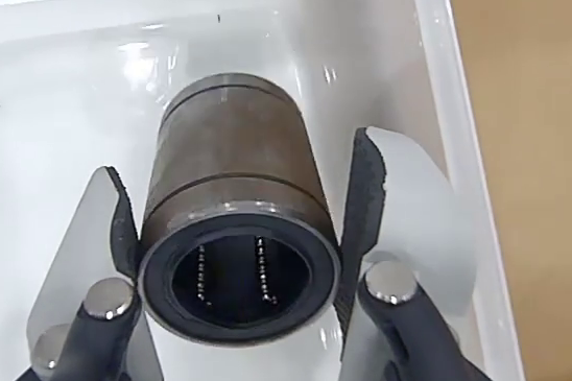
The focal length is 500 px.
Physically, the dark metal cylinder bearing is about 2.9 in in length.
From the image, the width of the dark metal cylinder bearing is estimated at 1.6 in.
